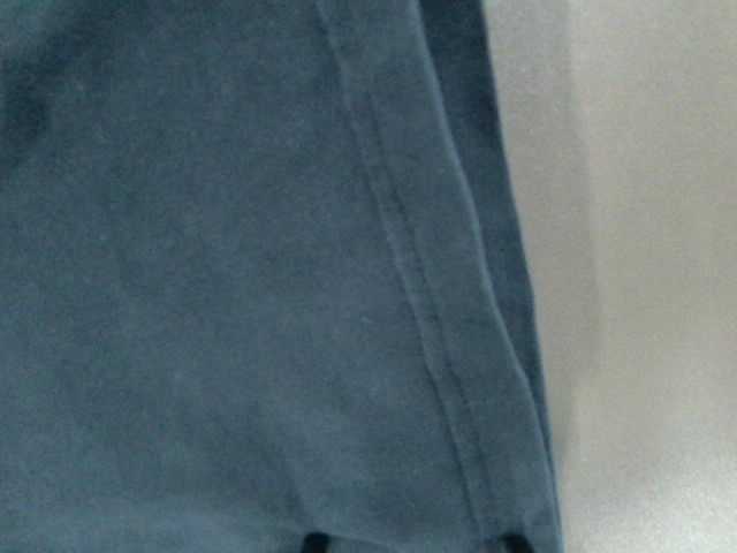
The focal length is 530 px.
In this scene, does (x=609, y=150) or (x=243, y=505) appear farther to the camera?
(x=243, y=505)

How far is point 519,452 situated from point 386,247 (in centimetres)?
6.4

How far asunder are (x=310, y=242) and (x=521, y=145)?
0.053 metres

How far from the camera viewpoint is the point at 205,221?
127 mm

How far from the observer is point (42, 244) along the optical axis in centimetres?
13.4

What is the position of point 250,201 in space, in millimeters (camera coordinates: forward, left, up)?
(124, 28, 17)

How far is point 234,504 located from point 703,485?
12.5 cm

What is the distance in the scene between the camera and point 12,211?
0.430ft

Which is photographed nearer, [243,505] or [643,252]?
[643,252]

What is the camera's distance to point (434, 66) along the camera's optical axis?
0.112m

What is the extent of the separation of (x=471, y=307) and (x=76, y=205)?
9.9 centimetres

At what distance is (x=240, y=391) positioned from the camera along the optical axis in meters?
0.139

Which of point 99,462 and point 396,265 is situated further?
point 99,462

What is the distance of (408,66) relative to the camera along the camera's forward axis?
0.111 meters

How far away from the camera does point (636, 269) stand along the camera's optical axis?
0.126 m

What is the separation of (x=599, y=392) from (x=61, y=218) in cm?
14.2

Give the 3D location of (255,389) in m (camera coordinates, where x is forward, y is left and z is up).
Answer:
(0.138, 0.030, -0.030)

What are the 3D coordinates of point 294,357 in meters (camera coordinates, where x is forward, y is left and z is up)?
(0.134, 0.019, -0.021)

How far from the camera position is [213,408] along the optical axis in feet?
0.465

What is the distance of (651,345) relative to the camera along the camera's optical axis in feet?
0.428

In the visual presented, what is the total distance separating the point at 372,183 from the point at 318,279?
2.6 centimetres
